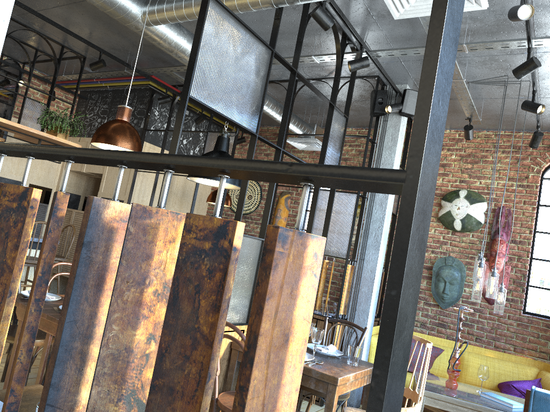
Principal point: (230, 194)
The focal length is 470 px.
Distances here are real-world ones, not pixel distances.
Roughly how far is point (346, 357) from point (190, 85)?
7.10 ft

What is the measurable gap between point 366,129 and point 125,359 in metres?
6.63

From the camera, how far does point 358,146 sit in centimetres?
670

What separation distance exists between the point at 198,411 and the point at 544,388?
5559 mm

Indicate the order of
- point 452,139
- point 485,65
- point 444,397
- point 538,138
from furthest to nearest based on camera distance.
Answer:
point 452,139, point 538,138, point 485,65, point 444,397

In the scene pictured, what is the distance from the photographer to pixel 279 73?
17.4 ft

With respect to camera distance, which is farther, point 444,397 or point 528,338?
point 528,338

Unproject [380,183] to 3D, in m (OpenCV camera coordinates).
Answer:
(0.11, -0.01, 0.35)

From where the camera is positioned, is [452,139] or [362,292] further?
[452,139]

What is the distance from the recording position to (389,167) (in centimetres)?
486

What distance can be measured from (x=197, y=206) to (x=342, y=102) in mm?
3045

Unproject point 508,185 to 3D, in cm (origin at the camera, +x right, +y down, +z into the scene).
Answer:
(327, -9, 556)

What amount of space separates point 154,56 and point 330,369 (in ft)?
13.4

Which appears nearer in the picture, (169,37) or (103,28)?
(169,37)

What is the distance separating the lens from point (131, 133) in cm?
332

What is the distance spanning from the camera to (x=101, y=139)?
325 centimetres

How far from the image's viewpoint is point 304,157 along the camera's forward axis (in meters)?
7.15

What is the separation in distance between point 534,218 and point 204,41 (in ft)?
15.3

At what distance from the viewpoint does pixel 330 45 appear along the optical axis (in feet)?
14.4

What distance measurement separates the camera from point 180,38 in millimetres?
4095

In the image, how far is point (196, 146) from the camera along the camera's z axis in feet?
25.1

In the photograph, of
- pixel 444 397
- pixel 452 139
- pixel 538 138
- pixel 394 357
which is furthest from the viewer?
pixel 452 139

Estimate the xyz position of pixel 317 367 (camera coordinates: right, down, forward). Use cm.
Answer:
(53, 104, 285)
